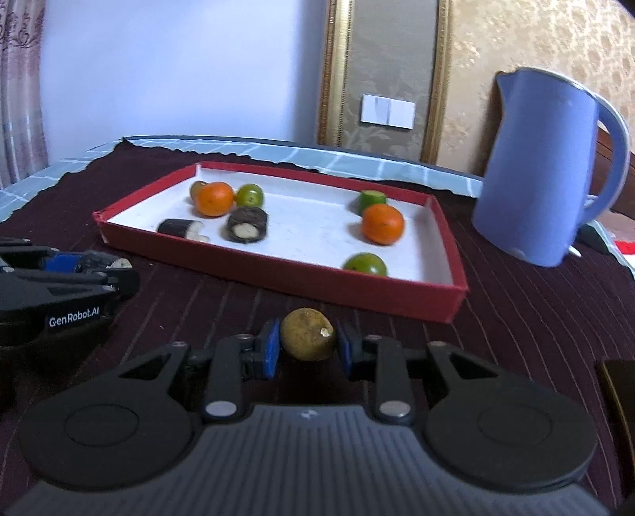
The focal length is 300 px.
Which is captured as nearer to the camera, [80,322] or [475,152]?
[80,322]

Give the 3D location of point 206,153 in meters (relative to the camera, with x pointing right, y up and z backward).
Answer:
(-0.207, 0.200, -0.545)

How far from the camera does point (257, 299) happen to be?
208mm

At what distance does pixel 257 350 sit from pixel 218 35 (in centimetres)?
107.6

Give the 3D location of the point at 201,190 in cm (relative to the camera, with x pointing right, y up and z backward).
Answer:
(-11.8, 6.9, -30.3)

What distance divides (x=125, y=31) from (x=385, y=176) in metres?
1.13

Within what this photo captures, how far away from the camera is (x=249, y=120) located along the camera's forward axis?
0.94 metres

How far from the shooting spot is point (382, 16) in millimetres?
678

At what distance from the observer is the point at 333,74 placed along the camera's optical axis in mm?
766

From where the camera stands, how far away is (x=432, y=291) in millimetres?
180

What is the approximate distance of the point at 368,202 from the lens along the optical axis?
1.068 ft

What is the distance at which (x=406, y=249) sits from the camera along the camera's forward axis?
282 millimetres

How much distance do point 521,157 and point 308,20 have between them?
85.3 cm

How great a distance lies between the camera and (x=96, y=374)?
0.13 metres

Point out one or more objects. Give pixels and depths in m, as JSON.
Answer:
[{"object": "yellow-brown round fruit", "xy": [308, 334], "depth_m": 0.128}]

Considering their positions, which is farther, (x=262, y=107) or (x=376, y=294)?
(x=262, y=107)

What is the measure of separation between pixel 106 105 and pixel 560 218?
1388 millimetres

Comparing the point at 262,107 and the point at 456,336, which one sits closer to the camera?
the point at 456,336
